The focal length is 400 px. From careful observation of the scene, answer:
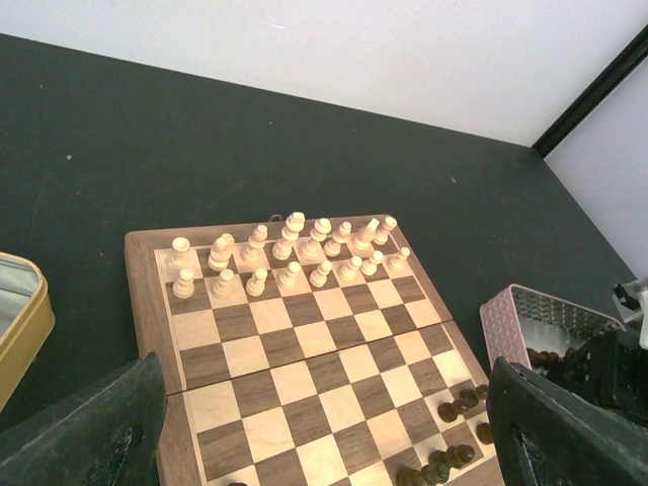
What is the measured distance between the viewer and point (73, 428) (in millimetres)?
63

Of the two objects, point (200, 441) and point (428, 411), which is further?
point (428, 411)

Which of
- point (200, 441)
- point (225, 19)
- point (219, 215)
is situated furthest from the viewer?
point (225, 19)

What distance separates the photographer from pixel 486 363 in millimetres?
419

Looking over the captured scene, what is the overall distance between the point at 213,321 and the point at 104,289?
9.4 cm

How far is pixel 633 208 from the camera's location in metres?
0.717

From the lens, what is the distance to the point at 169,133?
1.491ft

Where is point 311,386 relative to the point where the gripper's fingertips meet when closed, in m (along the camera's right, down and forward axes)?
(-0.012, 0.075, 0.210)

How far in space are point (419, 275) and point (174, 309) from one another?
0.250 meters

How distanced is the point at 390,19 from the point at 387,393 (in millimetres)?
515

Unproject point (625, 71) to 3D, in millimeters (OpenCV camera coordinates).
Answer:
(552, -322, 724)

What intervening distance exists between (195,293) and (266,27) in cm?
40.5

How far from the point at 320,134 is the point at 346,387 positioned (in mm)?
373

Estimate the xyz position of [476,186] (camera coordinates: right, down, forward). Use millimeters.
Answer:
(245, -96, 644)

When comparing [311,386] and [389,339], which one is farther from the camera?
[389,339]

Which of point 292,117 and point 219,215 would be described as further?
point 292,117

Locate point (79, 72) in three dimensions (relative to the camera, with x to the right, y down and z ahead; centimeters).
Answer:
(-29.0, -20.5, 46.2)

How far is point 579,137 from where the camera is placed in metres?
0.811

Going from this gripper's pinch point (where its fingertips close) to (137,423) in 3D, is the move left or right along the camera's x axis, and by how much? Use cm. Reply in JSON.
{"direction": "left", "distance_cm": 4.0}

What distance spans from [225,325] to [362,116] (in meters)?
0.455

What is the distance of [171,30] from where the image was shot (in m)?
0.515

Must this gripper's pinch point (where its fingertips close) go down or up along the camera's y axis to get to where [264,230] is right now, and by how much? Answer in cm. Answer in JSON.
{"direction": "up", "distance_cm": 4.6}

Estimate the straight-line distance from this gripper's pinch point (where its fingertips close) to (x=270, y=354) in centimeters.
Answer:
22.4

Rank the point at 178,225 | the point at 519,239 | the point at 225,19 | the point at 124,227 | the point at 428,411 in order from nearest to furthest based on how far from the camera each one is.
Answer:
1. the point at 428,411
2. the point at 124,227
3. the point at 178,225
4. the point at 225,19
5. the point at 519,239

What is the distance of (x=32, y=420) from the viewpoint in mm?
62

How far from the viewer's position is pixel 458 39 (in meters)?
0.624

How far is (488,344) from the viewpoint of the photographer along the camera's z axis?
432 millimetres
